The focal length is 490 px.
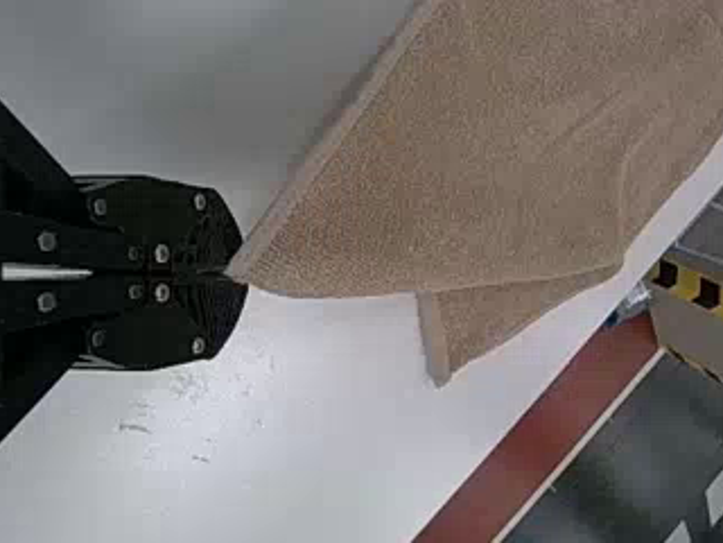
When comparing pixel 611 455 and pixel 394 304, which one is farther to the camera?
pixel 611 455

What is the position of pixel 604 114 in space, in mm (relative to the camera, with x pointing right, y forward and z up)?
(173, 331, 112)

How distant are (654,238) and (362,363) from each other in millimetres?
333

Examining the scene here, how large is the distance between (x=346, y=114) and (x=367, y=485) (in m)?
0.29

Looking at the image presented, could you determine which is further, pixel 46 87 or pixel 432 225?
pixel 432 225

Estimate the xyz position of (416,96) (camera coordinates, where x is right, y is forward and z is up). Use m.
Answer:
(0.030, 0.259, 0.093)

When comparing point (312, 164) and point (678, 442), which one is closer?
point (312, 164)

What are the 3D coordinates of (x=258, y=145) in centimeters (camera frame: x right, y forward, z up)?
(-4.9, 24.1, 6.0)

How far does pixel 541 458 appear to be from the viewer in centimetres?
245.2

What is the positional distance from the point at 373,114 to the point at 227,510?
0.875 feet

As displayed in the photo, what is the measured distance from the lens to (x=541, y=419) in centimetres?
227.1

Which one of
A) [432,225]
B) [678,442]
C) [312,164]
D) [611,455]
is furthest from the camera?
[678,442]

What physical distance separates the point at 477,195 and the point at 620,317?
1.94 m

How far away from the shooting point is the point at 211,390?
0.28m

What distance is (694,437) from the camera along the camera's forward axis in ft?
12.67

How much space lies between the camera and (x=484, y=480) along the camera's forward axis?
87.83 inches

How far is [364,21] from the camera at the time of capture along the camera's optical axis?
9.37 inches

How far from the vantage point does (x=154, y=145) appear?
0.719 feet

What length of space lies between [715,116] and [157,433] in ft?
1.63

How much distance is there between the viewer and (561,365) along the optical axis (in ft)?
1.55

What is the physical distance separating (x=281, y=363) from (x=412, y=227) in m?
0.11

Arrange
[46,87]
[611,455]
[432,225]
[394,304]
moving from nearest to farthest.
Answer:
[46,87] → [432,225] → [394,304] → [611,455]

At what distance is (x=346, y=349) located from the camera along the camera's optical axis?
0.32 m
